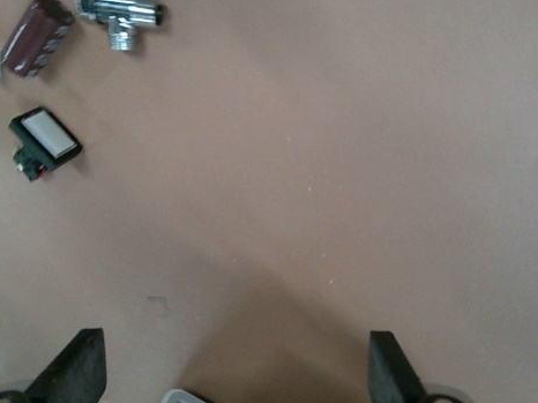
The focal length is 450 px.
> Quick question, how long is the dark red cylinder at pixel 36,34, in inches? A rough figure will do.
approximately 3 in
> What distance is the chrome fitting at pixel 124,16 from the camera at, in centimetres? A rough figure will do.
approximately 31 cm
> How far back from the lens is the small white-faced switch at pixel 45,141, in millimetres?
approximately 364 mm
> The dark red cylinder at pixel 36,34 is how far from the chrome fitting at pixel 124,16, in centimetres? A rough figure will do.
approximately 7 cm
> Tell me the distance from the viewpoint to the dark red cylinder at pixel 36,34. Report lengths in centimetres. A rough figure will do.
approximately 33 cm
